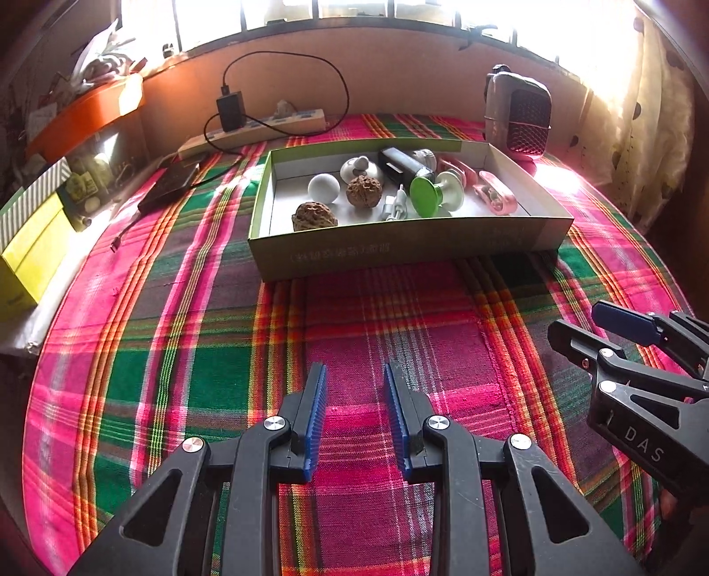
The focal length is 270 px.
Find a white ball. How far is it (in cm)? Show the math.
Location: (324, 187)
Endpoints: (308, 184), (340, 192)
Size in pixels = sqrt((340 - 308)^2 + (192 - 184)^2) = 33 px
Physical size: about 2.6 cm
Distance from the camera = focal length * physical size / size in pixels = 270 * 2.6 / 33 = 21.3 cm
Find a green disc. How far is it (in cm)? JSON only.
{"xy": [424, 196], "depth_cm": 18.9}
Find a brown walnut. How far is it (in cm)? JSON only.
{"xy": [313, 216], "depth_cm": 16.5}
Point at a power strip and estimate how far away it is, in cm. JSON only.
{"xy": [266, 129], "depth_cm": 34.9}
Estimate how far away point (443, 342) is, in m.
0.14
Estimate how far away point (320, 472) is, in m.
0.10
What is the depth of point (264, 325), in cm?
14.8
